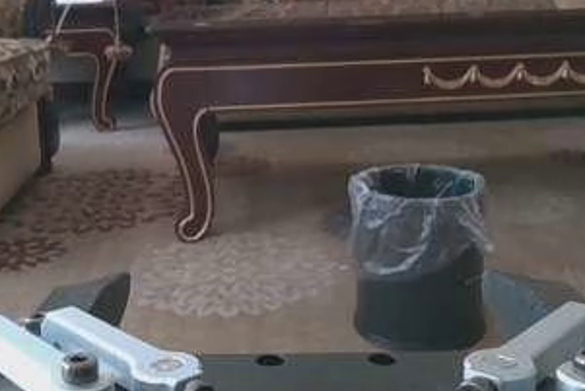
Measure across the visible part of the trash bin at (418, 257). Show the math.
Actual size: about 21.3 cm
Opposite edges: (355, 260), (487, 254)
Apparent size = sqrt((487 - 355)^2 + (260 - 254)^2) = 132 px
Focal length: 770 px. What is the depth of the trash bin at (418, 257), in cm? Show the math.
Depth = focal length * actual size / apparent size = 770 * 21.3 / 132 = 124.2 cm
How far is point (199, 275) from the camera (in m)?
1.590
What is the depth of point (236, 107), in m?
1.742
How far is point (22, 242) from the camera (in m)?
1.817
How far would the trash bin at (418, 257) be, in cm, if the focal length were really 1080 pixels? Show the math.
Depth = focal length * actual size / apparent size = 1080 * 21.3 / 132 = 174.3 cm
